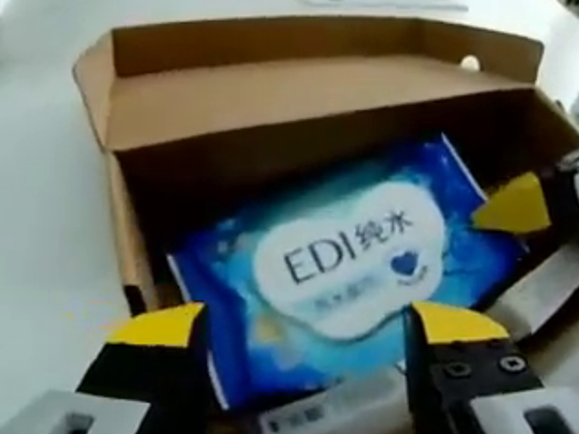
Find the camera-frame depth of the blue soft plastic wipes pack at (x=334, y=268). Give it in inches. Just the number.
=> 7.7
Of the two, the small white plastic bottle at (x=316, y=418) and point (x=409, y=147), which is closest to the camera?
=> small white plastic bottle at (x=316, y=418)
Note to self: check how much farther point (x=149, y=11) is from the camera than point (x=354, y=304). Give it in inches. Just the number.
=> 6.8
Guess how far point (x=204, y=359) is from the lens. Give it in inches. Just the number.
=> 4.0
